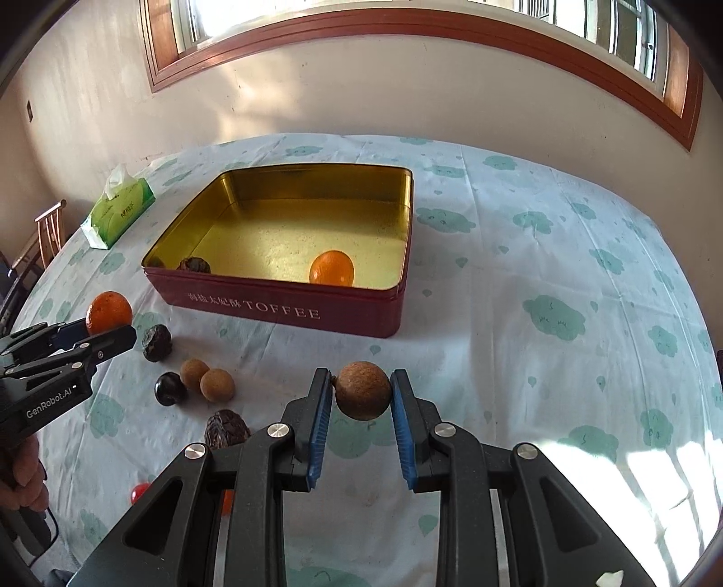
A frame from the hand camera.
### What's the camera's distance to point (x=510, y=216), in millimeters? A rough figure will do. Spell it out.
two hundred ninety millimetres

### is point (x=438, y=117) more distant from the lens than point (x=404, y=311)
yes

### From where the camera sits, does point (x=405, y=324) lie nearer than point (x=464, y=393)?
no

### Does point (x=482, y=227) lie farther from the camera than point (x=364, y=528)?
yes

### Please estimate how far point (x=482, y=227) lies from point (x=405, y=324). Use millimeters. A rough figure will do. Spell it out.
one hundred fifty-eight millimetres

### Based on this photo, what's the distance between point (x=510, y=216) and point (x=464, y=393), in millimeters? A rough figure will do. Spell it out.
two hundred thirty-five millimetres

